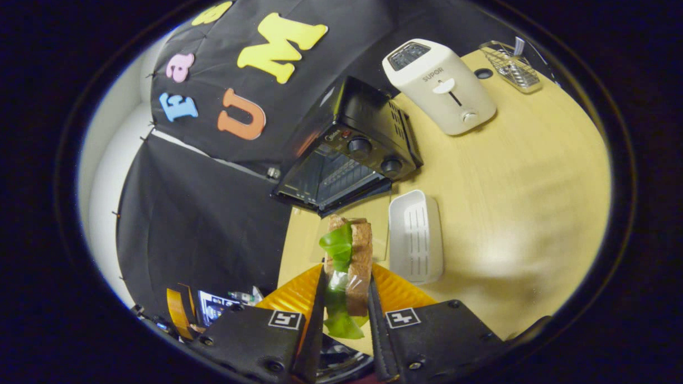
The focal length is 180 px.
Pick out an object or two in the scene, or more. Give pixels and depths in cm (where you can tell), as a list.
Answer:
- sandwich (349, 268): 11.0 cm
- toaster (439, 87)
- white tray (414, 238)

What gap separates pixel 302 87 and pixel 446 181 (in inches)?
25.32

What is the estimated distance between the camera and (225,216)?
1114 mm

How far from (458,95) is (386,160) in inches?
6.87

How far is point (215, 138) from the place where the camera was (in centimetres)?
81.1

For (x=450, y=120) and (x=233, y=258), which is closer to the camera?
(x=450, y=120)

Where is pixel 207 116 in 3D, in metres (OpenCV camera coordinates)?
(-0.718, -0.468, 0.680)

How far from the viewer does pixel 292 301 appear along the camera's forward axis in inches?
3.18

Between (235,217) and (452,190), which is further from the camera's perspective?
(235,217)

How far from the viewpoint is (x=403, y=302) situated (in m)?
0.078

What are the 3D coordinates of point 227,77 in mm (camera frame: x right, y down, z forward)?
(-505, -585, 517)

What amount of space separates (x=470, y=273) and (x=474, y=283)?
19 mm

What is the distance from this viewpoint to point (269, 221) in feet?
4.157

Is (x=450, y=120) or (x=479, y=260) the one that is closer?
(x=479, y=260)

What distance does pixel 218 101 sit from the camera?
24.49 inches

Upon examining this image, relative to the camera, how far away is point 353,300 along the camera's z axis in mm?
98

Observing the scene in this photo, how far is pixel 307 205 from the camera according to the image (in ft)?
1.653

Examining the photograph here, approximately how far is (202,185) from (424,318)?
1500 millimetres
